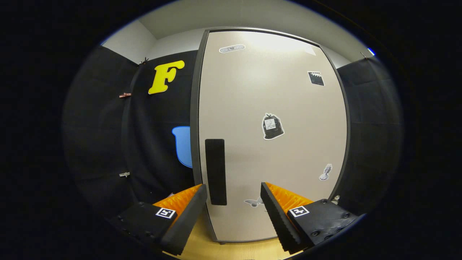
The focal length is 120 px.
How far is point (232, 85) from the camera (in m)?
0.197
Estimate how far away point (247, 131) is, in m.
0.200
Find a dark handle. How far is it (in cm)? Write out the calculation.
Pixel: (214, 143)
Opposite edges: (206, 172), (225, 171)
Size in the image = √((225 − 206)² + (172 − 171)²) = 19 px
True size ≈ 3.4 cm
Distance from the camera = focal length × true size / size in the image = 120 × 3.4 / 19 = 21.5 cm
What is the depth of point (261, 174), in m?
0.204
